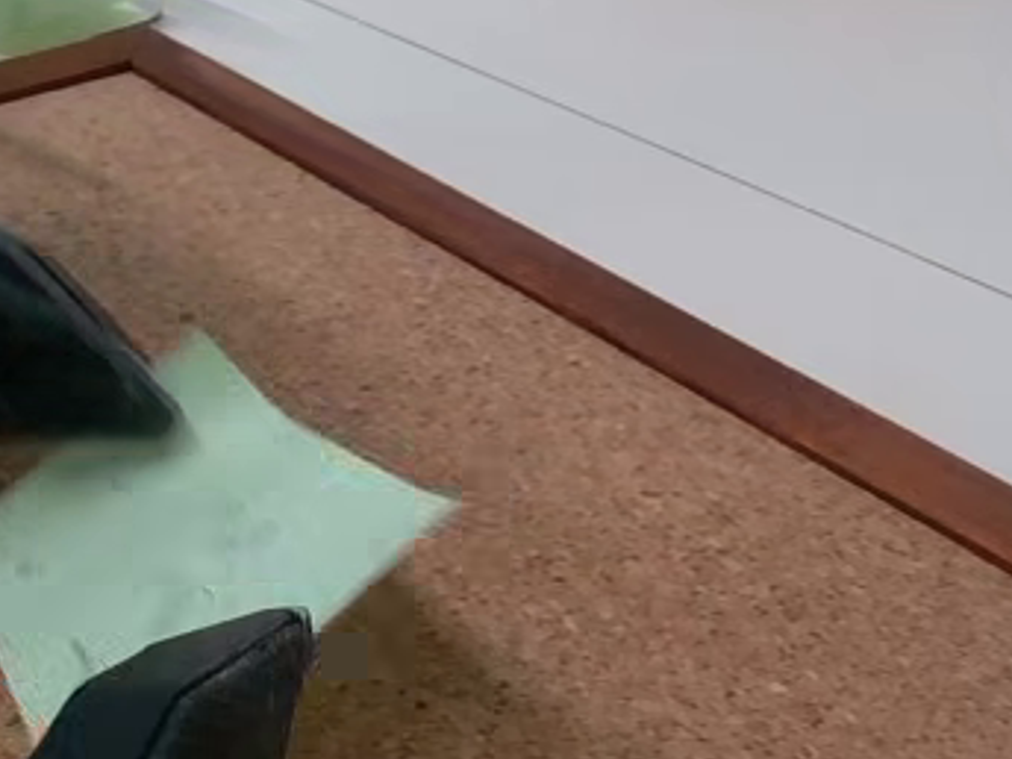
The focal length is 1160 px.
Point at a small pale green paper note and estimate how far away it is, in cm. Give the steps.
Location: (127, 545)
Opposite edges: (10, 686), (316, 433)
Apparent span = sqrt((316 - 10)**2 + (686 - 433)**2) = 397 px
Actual span ~ 5.3 cm
Depth = focal length * actual span / apparent span = 1160 * 5.3 / 397 = 15.5 cm
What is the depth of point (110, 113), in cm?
28.0
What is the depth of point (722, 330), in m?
0.23
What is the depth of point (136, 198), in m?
0.25
